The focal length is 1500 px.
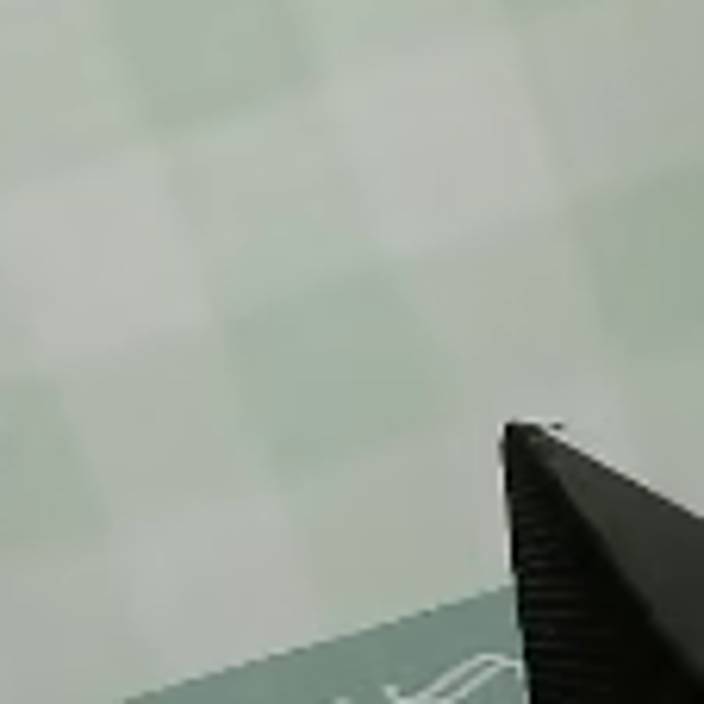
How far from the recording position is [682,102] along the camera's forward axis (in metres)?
0.306

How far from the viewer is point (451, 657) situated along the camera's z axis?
0.339 metres

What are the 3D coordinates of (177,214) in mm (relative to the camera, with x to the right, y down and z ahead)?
(-36, -29, 311)

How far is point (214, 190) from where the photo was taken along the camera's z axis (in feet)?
1.015

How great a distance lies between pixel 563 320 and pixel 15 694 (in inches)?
5.83

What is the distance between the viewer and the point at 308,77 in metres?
0.303

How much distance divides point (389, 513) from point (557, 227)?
2.84 inches

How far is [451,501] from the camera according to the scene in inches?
12.95

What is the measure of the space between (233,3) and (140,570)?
0.411ft

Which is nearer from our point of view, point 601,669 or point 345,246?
point 601,669

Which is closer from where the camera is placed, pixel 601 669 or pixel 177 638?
pixel 601 669

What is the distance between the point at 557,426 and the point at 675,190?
0.056 meters

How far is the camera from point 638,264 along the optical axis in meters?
0.315

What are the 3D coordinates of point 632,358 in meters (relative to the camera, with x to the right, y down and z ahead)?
(0.059, 0.001, 0.321)

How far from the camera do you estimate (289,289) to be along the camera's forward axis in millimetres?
315

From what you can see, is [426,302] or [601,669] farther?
[426,302]

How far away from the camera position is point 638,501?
0.104 meters

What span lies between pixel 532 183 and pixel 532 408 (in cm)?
4.8

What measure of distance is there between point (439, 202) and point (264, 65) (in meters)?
0.046

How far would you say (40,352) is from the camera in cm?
31.8

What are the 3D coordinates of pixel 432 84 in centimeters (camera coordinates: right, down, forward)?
(1.7, -5.5, 30.4)
